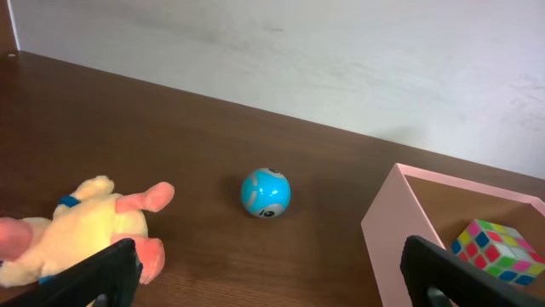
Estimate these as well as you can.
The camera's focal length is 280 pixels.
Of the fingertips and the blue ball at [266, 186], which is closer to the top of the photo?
The blue ball at [266, 186].
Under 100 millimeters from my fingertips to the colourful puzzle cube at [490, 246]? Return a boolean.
False
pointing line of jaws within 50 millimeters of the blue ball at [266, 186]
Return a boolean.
False
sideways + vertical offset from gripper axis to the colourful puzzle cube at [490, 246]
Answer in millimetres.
Right: 247 millimeters; down: 158 millimeters.
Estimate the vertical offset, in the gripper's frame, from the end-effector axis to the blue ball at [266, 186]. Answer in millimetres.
Down: 97 millimeters.
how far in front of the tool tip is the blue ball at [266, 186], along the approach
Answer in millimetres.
193 millimeters.
